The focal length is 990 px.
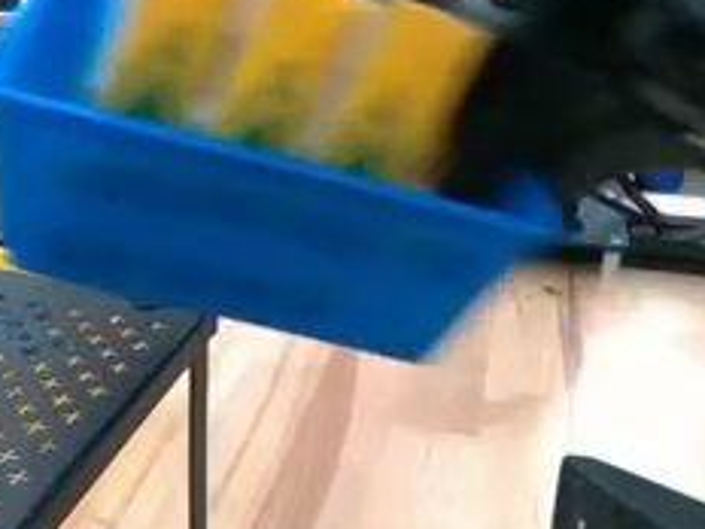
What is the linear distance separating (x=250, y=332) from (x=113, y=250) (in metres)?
0.375

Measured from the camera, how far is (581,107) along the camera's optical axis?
0.930ft

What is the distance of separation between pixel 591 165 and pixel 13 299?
0.200 meters

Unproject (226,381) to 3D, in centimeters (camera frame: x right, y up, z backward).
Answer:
(-7.5, -6.9, -57.3)

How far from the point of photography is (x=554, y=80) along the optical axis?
27.6 cm

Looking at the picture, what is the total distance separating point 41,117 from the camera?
0.229 meters

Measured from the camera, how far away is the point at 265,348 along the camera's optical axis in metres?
0.614

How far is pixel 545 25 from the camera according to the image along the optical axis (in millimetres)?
269

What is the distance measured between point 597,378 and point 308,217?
1.281 feet

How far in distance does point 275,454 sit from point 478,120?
0.278 m

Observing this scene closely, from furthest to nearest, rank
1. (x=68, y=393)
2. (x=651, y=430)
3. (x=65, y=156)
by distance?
(x=651, y=430), (x=68, y=393), (x=65, y=156)

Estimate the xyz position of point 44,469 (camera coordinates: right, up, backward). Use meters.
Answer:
(-0.083, -0.055, -0.252)

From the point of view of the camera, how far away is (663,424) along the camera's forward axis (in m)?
0.563

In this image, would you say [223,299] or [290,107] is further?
[223,299]

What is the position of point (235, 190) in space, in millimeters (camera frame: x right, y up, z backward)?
(-30, 18, -246)

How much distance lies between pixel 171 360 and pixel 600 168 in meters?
0.142

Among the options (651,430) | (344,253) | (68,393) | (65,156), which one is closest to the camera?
(65,156)

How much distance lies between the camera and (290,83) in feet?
0.796

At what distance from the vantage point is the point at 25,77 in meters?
0.258

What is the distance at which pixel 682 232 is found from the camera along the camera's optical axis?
773 millimetres

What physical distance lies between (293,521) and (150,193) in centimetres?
25.3

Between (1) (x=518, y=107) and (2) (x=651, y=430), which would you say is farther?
(2) (x=651, y=430)

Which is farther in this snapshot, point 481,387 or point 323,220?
point 481,387
